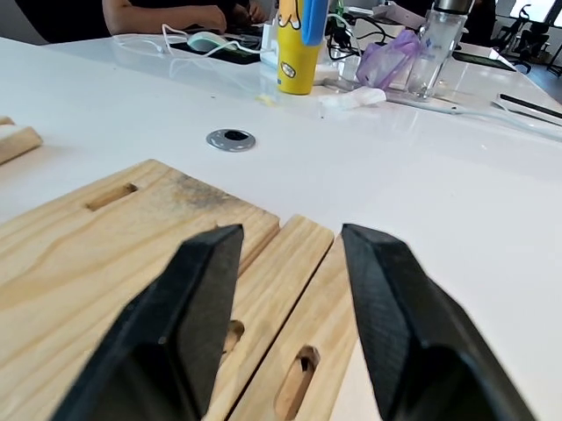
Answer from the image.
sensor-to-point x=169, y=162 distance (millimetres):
268
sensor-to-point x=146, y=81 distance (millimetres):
450
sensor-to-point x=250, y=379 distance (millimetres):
117
